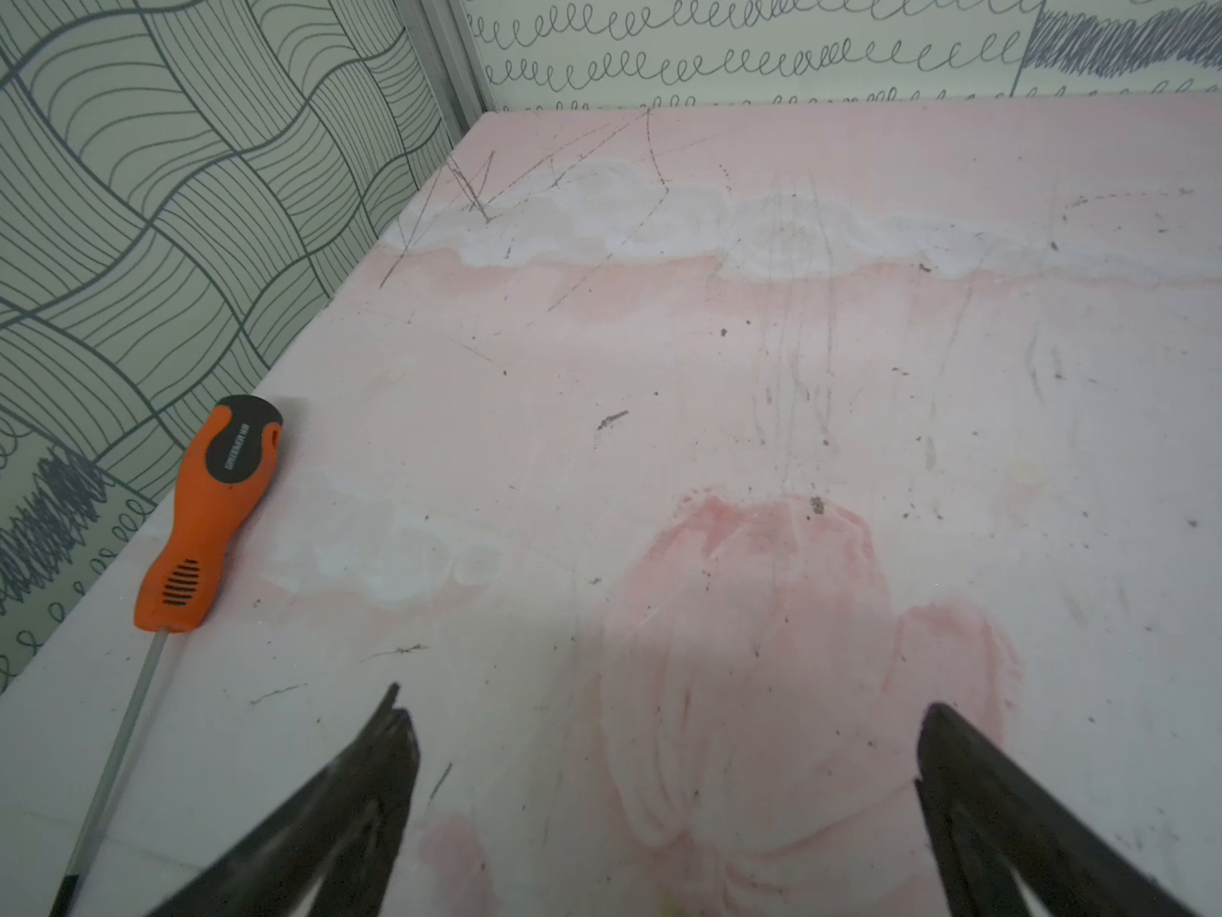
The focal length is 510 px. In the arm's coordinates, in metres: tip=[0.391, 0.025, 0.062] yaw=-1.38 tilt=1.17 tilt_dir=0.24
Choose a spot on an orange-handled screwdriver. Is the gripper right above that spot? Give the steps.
Orange-handled screwdriver: pixel (227, 466)
Going straight down, the gripper lands at: (689, 783)
Gap right in the picture ≈ -0.164 m
Gap up in the picture ≈ 0.092 m
Picture right, in the arm's axes = (cos(yaw), sin(yaw)) = (cos(-1.38), sin(-1.38)) = (0.190, -0.982)
Picture up, in the arm's axes = (-sin(yaw), cos(yaw)) = (0.982, 0.190)
Move = gap right × picture right + gap up × picture up = -0.164 × (0.190, -0.982) + 0.092 × (0.982, 0.190) = (0.059, 0.179) m
New position = tip + move = (0.391, 0.025) + (0.059, 0.179) = (0.450, 0.204) m
Distance to move = √(0.059² + 0.179²) = 0.188 m
Lined up (within 0.02 m)? 0.188 ≥ 0.02, so no
